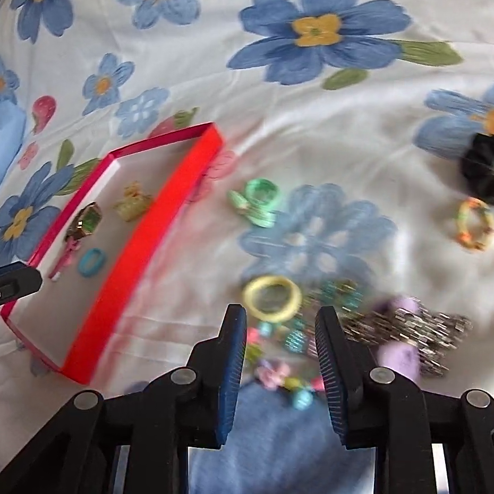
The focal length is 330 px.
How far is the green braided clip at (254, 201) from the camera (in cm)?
26.4
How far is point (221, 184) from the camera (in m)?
0.309
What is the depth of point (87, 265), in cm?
30.6
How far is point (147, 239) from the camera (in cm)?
26.3
